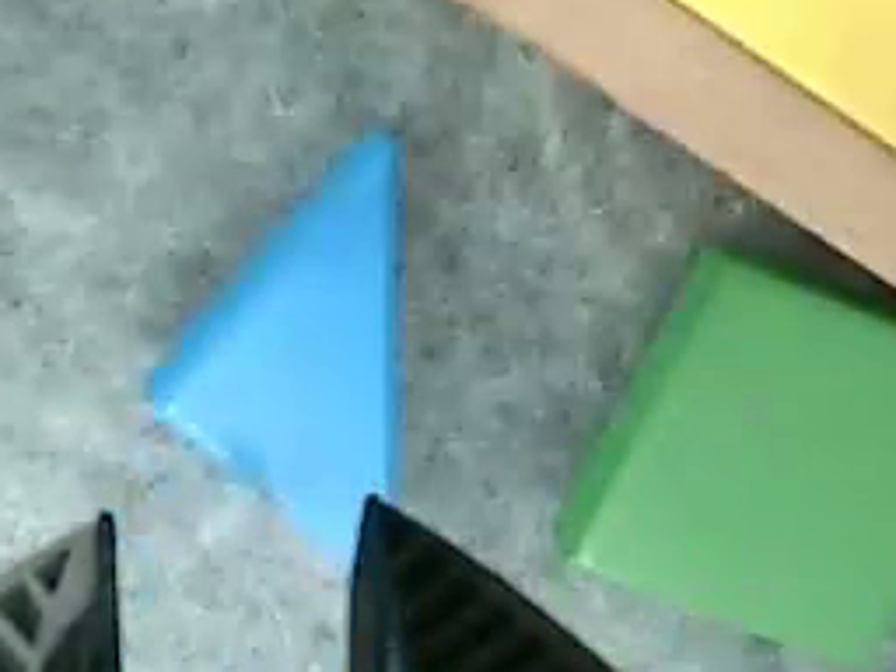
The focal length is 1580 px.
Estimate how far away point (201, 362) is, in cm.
15.2
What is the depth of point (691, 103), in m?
0.141
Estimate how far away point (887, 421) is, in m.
0.154
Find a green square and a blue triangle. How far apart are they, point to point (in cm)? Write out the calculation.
Green square: at (796, 453), depth ≈ 15.5 cm
Blue triangle: at (281, 376), depth ≈ 15.2 cm
Gap in the image plane ≈ 5.1 cm
Depth gap = 15.5 - 15.2 = 0.3 cm
Straight-line distance = sqrt(gap in the image plane^2 + depth gap^2) = sqrt(5.1^2 + 0.3^2) = 5.1 cm
